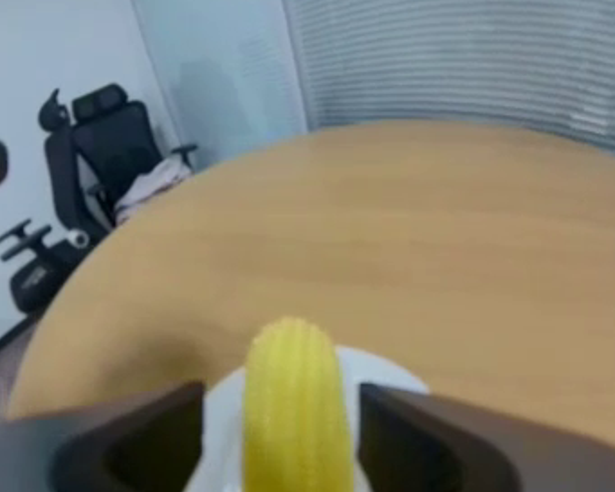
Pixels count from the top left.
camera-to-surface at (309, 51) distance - 31.6 inches
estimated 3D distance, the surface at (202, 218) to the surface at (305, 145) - 13.9 inches
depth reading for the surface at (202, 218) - 15.2 inches
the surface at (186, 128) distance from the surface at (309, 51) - 42.0 inches
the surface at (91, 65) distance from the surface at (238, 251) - 74.3 inches
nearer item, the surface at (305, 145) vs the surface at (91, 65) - the surface at (305, 145)
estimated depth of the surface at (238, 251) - 11.6 inches
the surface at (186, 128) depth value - 60.5 inches
